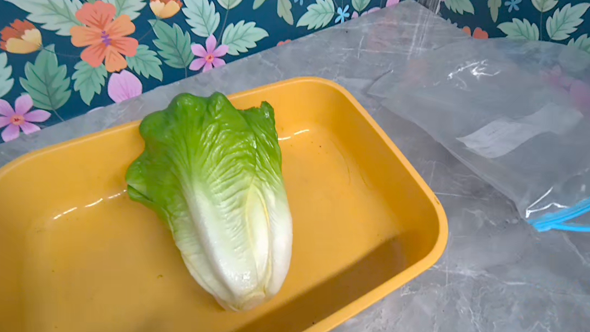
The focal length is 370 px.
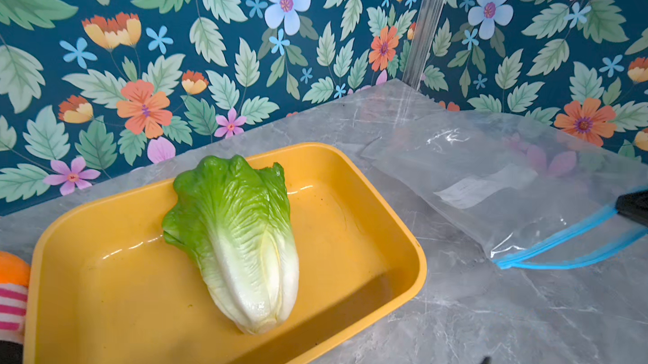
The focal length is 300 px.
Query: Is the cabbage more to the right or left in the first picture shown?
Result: left
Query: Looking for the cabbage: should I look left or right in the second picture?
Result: left
